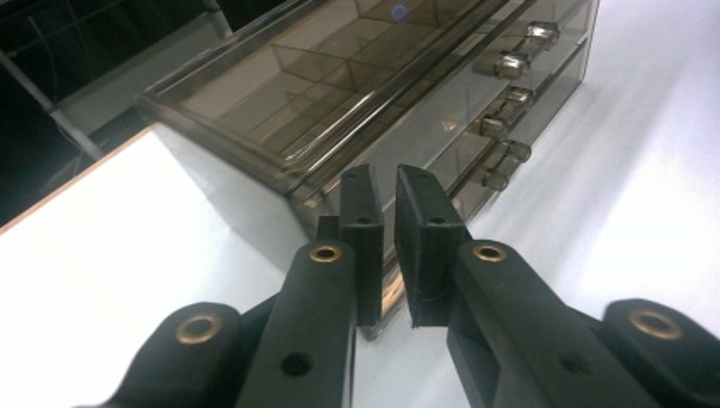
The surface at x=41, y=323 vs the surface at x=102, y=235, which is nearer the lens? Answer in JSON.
{"answer": "surface at x=41, y=323"}
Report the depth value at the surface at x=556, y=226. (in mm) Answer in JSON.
{"answer_mm": 193}
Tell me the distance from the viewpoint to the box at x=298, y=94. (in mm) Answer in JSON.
{"answer_mm": 228}
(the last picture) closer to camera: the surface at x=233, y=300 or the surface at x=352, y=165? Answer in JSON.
{"answer": "surface at x=352, y=165"}
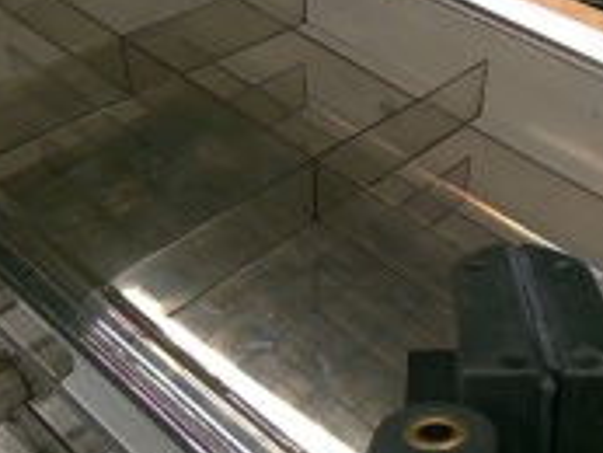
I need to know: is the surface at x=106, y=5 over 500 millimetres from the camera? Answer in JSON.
{"answer": false}
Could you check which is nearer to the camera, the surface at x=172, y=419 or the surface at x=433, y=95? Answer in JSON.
{"answer": "surface at x=172, y=419"}
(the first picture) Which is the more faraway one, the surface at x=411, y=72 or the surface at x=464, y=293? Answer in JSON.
{"answer": "surface at x=411, y=72"}
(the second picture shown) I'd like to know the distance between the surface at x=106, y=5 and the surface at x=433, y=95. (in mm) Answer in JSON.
{"answer_mm": 129}
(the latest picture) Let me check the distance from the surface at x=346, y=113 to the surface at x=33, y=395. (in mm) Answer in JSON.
{"answer_mm": 123}
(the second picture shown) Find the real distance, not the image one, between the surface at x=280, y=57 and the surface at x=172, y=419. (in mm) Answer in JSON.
{"answer_mm": 175}
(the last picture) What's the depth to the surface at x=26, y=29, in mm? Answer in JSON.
{"answer_mm": 259}
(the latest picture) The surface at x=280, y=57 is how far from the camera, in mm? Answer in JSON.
{"answer_mm": 247}
